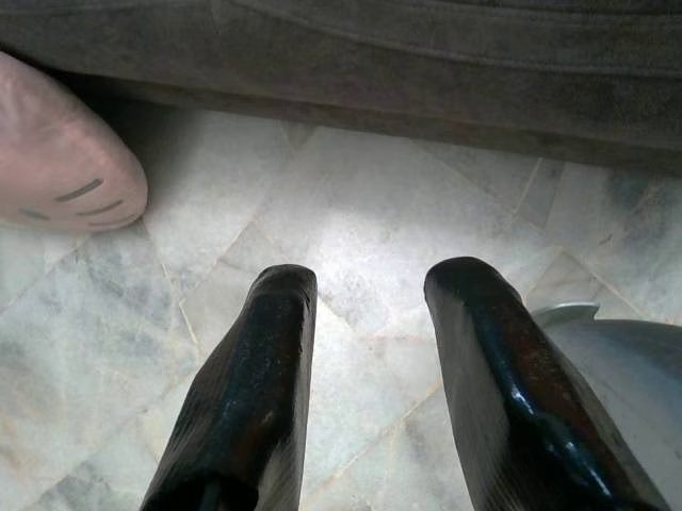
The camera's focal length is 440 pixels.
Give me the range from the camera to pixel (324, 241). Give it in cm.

65.2

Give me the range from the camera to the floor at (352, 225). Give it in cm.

64.9

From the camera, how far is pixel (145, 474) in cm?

64.7

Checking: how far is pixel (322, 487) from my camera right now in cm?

59.5

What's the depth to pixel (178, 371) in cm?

66.1

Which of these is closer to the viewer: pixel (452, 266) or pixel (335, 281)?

pixel (452, 266)

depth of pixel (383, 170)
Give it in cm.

65.5

